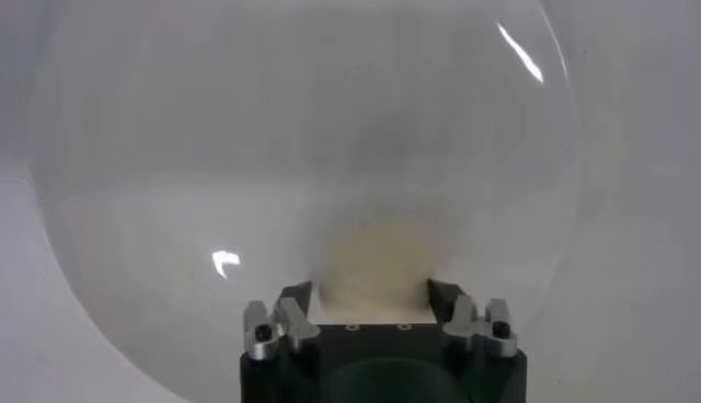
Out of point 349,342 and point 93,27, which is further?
point 93,27

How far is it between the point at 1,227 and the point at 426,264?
0.816ft

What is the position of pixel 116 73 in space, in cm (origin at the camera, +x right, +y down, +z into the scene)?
(-12.5, -7.1, 18.8)

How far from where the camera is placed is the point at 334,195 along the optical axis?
225 mm

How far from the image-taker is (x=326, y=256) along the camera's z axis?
0.228 m

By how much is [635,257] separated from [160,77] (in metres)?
0.348

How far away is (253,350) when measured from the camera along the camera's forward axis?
0.146 m

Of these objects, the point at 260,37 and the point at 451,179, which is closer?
the point at 260,37

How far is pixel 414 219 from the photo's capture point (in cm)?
23.5

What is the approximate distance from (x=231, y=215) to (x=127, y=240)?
5.9cm

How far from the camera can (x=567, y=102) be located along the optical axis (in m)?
0.227

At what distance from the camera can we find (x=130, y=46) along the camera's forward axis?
0.614 feet

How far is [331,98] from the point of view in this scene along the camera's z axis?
0.707ft

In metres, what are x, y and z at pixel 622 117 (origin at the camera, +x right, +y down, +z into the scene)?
(0.191, -0.064, 0.253)

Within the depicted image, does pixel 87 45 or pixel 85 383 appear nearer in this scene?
pixel 87 45

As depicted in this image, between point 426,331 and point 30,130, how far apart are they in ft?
0.768

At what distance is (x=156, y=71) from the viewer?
0.636 feet

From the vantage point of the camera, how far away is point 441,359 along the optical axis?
0.476ft

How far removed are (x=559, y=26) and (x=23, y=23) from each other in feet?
1.029

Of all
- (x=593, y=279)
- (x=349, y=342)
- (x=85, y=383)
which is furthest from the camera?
(x=593, y=279)

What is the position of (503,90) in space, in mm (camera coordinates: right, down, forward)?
(95, -74, 226)

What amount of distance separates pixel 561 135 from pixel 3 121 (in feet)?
1.070

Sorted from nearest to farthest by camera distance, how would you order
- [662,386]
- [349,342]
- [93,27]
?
[349,342] < [93,27] < [662,386]
